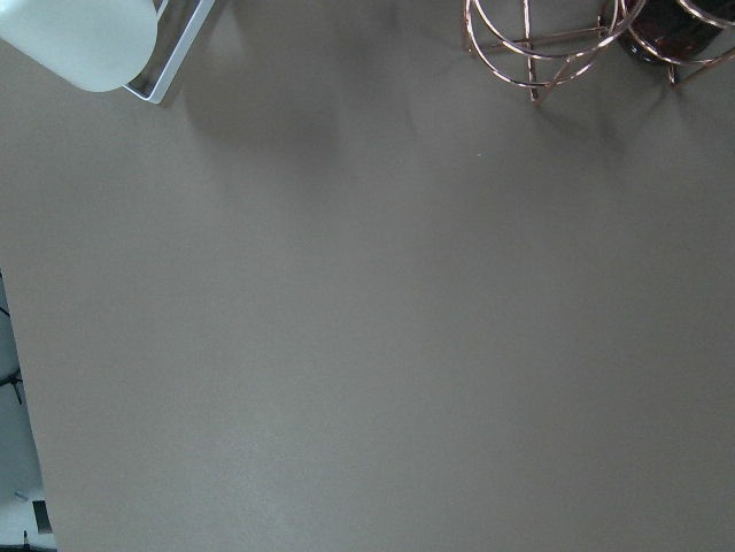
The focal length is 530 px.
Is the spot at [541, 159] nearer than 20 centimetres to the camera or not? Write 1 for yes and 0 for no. 0
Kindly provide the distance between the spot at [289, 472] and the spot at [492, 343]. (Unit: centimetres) 19.3 centimetres
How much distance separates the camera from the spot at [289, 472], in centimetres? 43.2 centimetres
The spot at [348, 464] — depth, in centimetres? 42.2 centimetres
